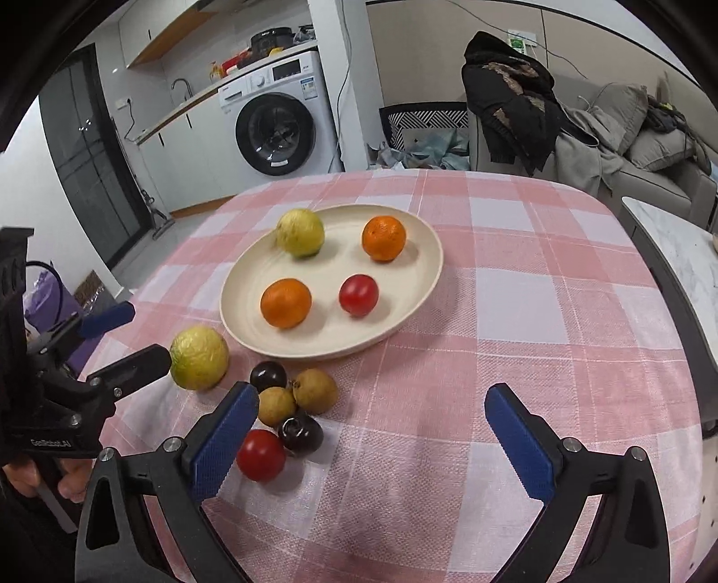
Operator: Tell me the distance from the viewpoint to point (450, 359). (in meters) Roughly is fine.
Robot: 0.17 m
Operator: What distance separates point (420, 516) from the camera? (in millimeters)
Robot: 113 mm
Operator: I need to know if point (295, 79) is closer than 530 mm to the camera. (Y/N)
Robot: N
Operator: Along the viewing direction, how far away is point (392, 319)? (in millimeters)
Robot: 199 mm
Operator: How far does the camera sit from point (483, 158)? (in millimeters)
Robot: 834 mm
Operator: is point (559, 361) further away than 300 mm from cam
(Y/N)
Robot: N
